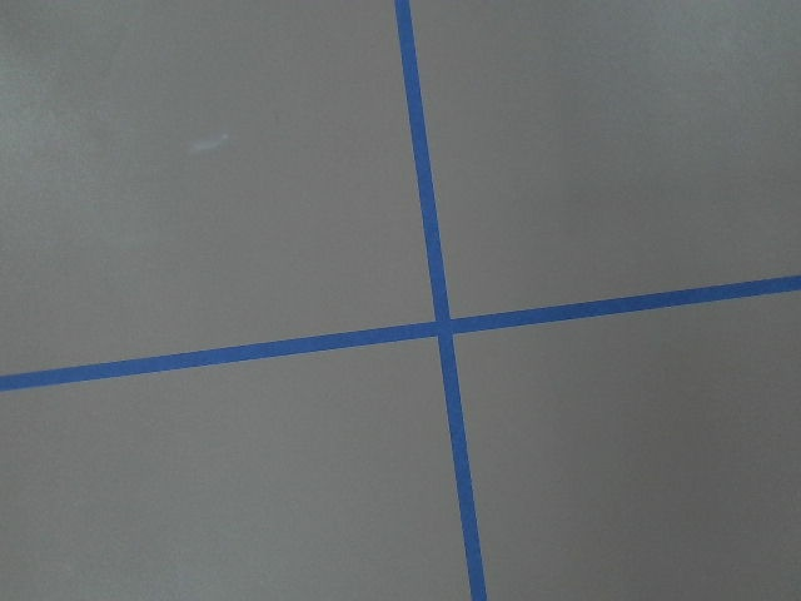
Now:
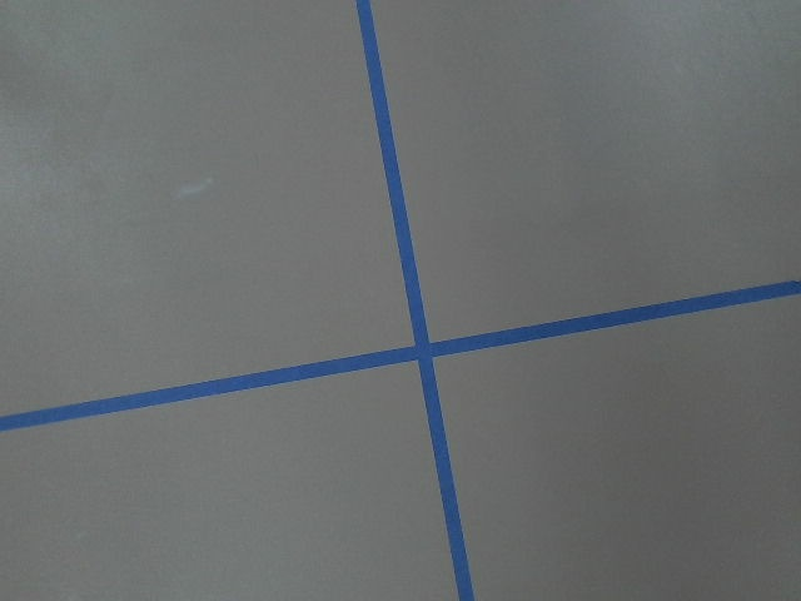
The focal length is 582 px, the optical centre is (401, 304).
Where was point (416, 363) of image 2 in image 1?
[435, 339]
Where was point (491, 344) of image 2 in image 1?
[514, 324]
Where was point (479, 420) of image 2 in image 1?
[499, 401]
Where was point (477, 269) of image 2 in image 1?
[504, 244]
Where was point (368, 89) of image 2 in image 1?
[397, 47]
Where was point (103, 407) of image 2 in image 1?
[104, 371]
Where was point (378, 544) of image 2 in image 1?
[388, 524]
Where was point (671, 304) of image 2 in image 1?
[703, 290]
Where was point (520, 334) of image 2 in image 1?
[545, 314]
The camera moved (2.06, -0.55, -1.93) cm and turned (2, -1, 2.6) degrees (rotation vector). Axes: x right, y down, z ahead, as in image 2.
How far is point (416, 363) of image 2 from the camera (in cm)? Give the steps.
In image 1: (435, 339)
Lens distortion: small
Without the rotation = (435, 339) rotated by (-2, 1, -2.6) degrees = (447, 358)
Shift in x = 447 - 416 = 31 px
Pixels from centre = 447 - 401 = 46 px
Depth = (focal length × move right - pixels from centre × move ahead) / shift = (582 × 2.06 - 46 × (-1.93)) / 31 = (1198.92 - (-88.78)) / 31 = 1287.7 / 31 = 41.5 cm
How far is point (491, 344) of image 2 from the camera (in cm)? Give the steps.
In image 1: (514, 324)
Lens distortion: small
Without the rotation = (514, 324) rotated by (-2, 1, -2.6) degrees = (526, 339)
Shift in x = 526 - 491 = 35 px
Pixels from centre = 526 - 401 = 125 px
Depth = (focal length × move right - pixels from centre × move ahead) / shift = (582 × 2.06 - 125 × (-1.93)) / 35 = (1198.92 - (-241.25)) / 35 = 1440.17 / 35 = 41.1 cm
